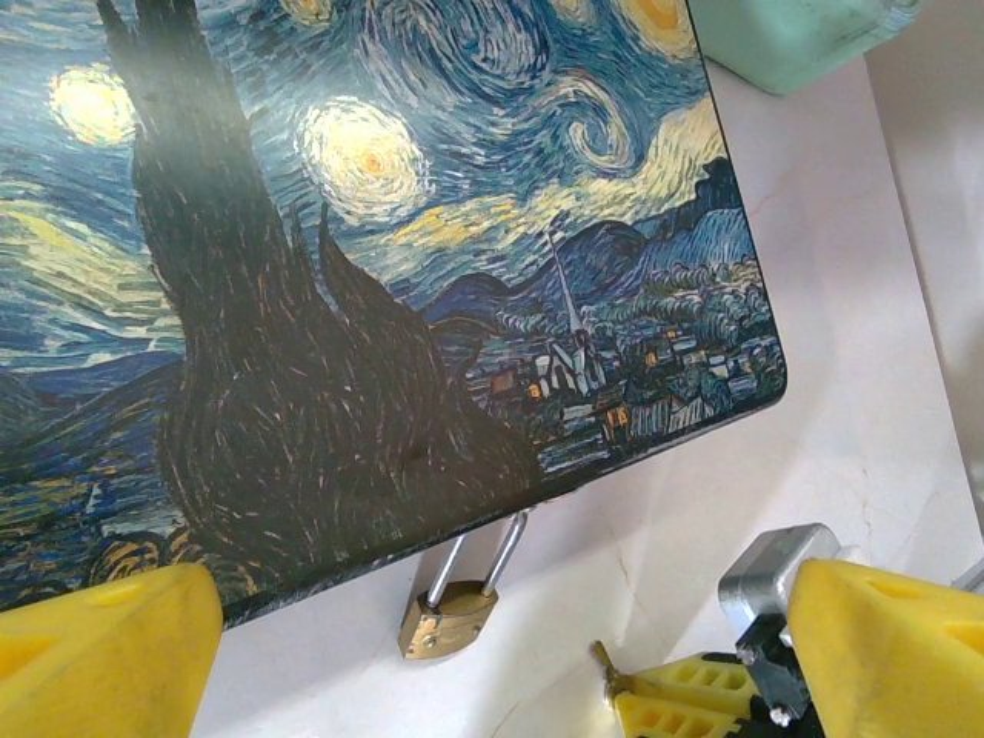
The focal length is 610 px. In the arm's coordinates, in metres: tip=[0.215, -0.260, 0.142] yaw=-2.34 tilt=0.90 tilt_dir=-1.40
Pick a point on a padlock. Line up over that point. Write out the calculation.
Padlock: at (446, 618)
Where the gripper would land: (383, 573)
Offset right in the picture ≈ 0.053 m
Offset up in the picture ≈ -0.021 m
Picture right, in the arm's axes = (cos(yaw), sin(yaw)) = (cos(-2.34), sin(-2.34)) = (-0.696, -0.718)
Picture up, in the arm's axes = (-sin(yaw), cos(yaw)) = (0.718, -0.696)
Move = offset right × picture right + offset up × picture up = 0.053 × (-0.696, -0.718) + (-0.021) × (0.718, -0.696) = (-0.052, -0.023) m
New position = tip + move = (0.215, -0.260) + (-0.052, -0.023) = (0.163, -0.283) m
Length of the move = √((-0.052)² + (-0.023)²) = 0.057 m
Already lined up (within 0.02 m)? 0.057 ≥ 0.02, so no
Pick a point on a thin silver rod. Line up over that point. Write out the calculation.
Thin silver rod: at (511, 537)
Where the gripper would land: (383, 573)
Offset right in the picture ≈ 0.089 m
Offset up in the picture ≈ 0.003 m
Picture right, in the arm's axes = (cos(yaw), sin(yaw)) = (cos(-2.34), sin(-2.34)) = (-0.696, -0.718)
Picture up, in the arm's axes = (-sin(yaw), cos(yaw)) = (0.718, -0.696)
Move = offset right × picture right + offset up × picture up = 0.089 × (-0.696, -0.718) + 0.003 × (0.718, -0.696) = (-0.060, -0.066) m
New position = tip + move = (0.215, -0.260) + (-0.060, -0.066) = (0.155, -0.326) m
Length of the move = √((-0.060)² + (-0.066)²) = 0.089 m
Already lined up (within 0.02 m)? 0.089 ≥ 0.02, so no
